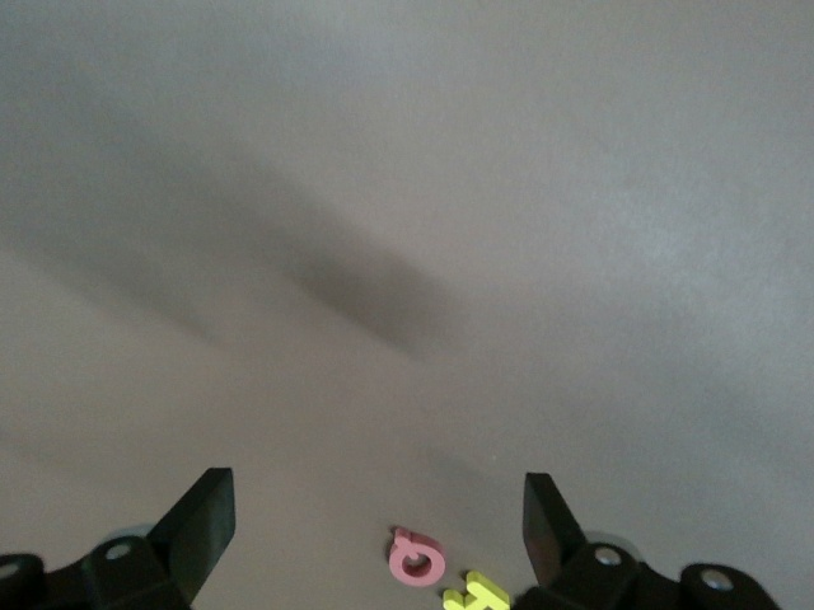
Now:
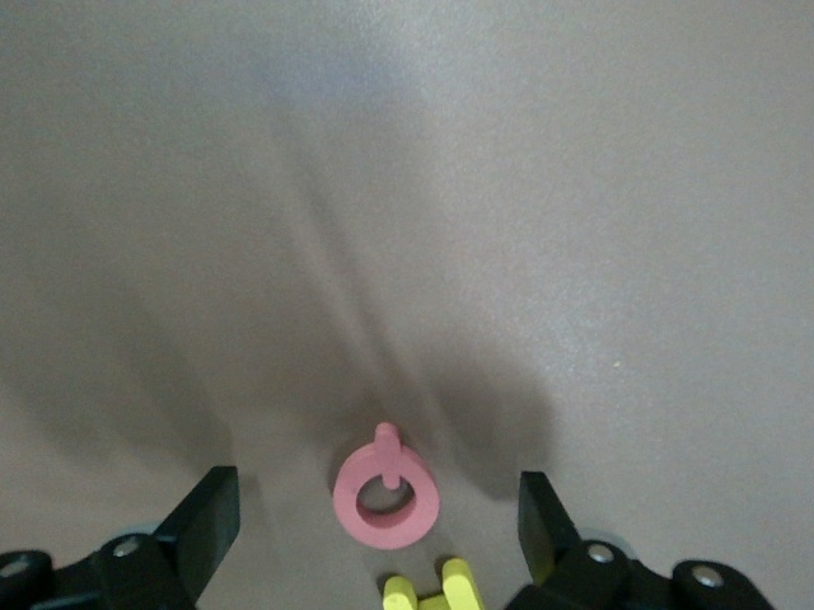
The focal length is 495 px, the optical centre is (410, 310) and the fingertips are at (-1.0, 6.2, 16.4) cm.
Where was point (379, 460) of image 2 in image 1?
[403, 548]
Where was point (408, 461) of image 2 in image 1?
[419, 545]
